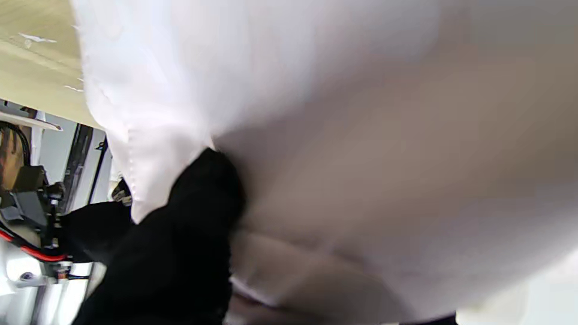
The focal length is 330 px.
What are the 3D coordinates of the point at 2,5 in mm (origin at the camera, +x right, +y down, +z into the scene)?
(-204, -112, 230)

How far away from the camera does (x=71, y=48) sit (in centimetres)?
29.1

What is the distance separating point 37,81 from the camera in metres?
0.465

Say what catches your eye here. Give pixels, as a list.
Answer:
- pale fabric (352, 118)

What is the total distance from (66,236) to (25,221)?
3.8cm

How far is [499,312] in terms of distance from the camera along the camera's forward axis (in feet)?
1.537

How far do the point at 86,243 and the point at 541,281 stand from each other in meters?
0.575

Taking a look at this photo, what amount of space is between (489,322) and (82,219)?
1.797 feet

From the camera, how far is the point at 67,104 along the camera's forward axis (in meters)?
0.598

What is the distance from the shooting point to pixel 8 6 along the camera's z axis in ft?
0.745

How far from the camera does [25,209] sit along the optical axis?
10.38 inches

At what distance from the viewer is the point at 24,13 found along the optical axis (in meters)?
0.236

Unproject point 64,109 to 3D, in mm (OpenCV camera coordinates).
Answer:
(-473, -112, 675)

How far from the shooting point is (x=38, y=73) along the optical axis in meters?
0.413

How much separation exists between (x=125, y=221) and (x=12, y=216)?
0.296 feet
